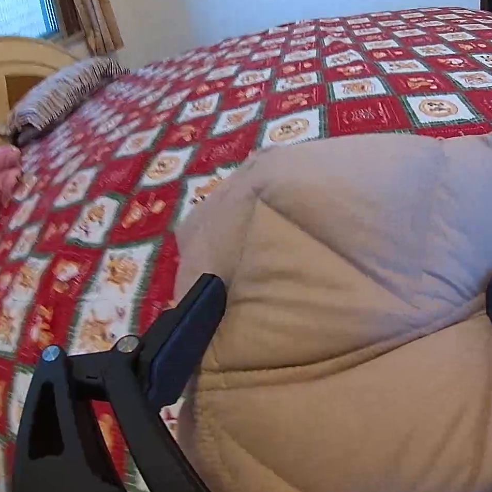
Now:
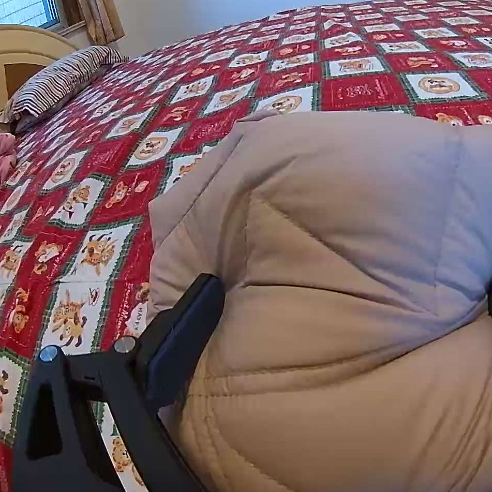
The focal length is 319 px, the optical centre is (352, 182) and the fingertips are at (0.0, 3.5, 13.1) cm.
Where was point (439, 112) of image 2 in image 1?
[438, 136]
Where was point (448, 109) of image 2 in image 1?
[447, 133]
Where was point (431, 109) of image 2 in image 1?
[431, 133]
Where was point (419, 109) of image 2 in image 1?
[420, 133]
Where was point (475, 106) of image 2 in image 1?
[472, 129]
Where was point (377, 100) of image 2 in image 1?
[380, 124]
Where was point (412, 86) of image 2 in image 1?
[412, 109]
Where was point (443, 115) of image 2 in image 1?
[443, 140]
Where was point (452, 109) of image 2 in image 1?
[450, 132]
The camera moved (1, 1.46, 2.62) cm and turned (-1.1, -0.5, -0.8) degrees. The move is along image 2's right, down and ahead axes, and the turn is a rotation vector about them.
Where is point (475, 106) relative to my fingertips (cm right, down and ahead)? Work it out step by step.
Same point in image 1: (472, 129)
Lens distortion: too large to triangulate
Estimated depth ≈ 28.7 cm
Right of the camera ≈ 11.8 cm
Down from the camera ≈ -7.4 cm
From the fingertips = (right, down, depth) - fingertips = (11.8, -7.4, 28.7) - (0.0, 3.5, 13.1) = (11.8, -10.9, 15.6) cm
If I closed now, would that point be between the fingertips? no
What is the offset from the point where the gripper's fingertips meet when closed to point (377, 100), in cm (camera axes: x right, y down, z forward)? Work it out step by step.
Same point in image 1: (380, 124)
Lens distortion: too large to triangulate
Estimated depth ≈ 32.0 cm
Right of the camera ≈ 2.5 cm
Down from the camera ≈ -8.5 cm
From the fingertips = (right, down, depth) - fingertips = (2.5, -8.5, 32.0) - (0.0, 3.5, 13.1) = (2.5, -12.0, 18.9) cm
If I closed now, would that point be between the fingertips? no
